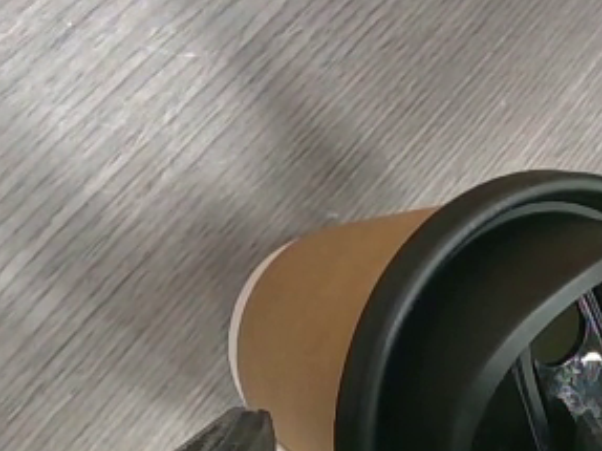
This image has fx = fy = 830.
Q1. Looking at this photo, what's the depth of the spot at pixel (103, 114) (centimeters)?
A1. It's 20.8 centimeters away.

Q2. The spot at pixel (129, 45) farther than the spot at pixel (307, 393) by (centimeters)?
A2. Around 5.6 centimeters deeper.

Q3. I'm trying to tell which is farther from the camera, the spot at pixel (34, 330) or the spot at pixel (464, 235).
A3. The spot at pixel (34, 330) sits farther back.

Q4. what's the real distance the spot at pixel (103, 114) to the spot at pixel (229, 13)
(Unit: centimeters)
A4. Roughly 4.2 centimeters.

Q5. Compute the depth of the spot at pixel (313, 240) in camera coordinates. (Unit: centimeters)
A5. It's 20.3 centimeters away.

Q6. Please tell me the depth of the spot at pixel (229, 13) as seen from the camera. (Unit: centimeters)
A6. Its depth is about 22.2 centimeters.

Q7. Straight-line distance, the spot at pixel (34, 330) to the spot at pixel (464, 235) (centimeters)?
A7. ~11.2 centimeters

